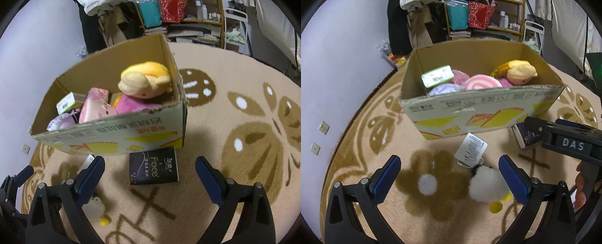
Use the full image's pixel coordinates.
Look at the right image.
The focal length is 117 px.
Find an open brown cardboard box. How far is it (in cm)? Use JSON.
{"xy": [481, 116], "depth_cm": 15.5}
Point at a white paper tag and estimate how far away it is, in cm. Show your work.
Pixel: (471, 150)
Edge pixels: (461, 144), (481, 157)
Size in pixels = √((481 − 461)² + (157 − 144)²) = 24 px
True size ≈ 4.0 cm
Distance = focal length × true size / size in pixels = 117 × 4.0 / 24 = 19.5 cm
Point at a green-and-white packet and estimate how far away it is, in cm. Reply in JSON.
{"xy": [437, 78], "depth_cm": 18.5}
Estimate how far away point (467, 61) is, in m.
0.224
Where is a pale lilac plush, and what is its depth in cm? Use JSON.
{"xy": [444, 89], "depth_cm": 14.7}
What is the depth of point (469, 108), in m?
0.135
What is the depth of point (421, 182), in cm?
16.5
